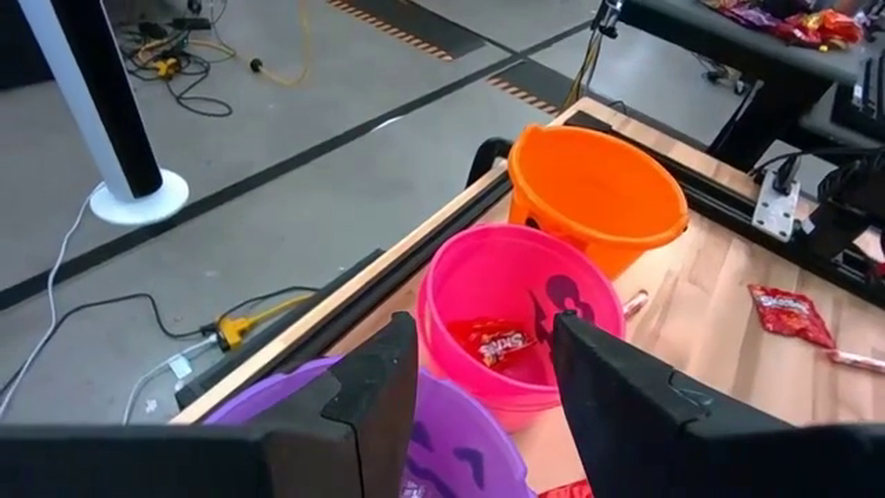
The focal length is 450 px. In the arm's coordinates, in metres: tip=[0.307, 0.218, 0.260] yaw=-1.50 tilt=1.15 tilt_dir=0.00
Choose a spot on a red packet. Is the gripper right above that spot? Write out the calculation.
Red packet: at (498, 342)
Where the gripper would land: below the picture
Offset right in the picture ≈ 0.075 m
Offset up in the picture ≈ 0.165 m
Picture right, in the arm's axes = (cos(yaw), sin(yaw)) = (cos(-1.50), sin(-1.50)) = (0.071, -0.997)
Picture up, in the arm's axes = (-sin(yaw), cos(yaw)) = (0.997, 0.071)
Move = offset right × picture right + offset up × picture up = 0.075 × (0.071, -0.997) + 0.165 × (0.997, 0.071) = (0.170, -0.063) m
Goal = tip + move = (0.307, 0.218) + (0.170, -0.063) = (0.477, 0.155) m
Length of the move = √(0.170² + (-0.063)²) = 0.181 m
Lined up (within 0.02 m)? 0.181 ≥ 0.02, so no
